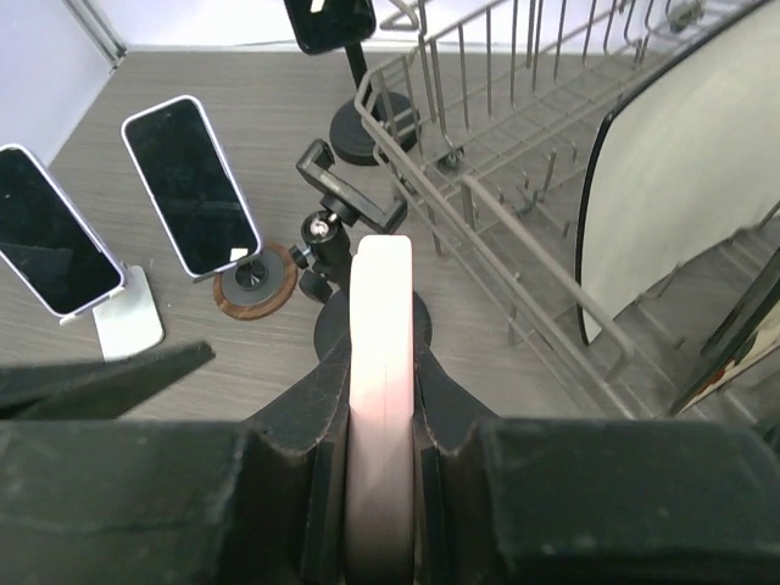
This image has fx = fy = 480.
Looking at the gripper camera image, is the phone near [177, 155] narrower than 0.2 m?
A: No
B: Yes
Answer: B
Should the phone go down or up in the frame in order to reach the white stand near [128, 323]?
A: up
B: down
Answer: B
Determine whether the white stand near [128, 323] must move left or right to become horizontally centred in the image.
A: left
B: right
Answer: B
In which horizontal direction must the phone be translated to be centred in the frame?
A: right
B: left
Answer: A
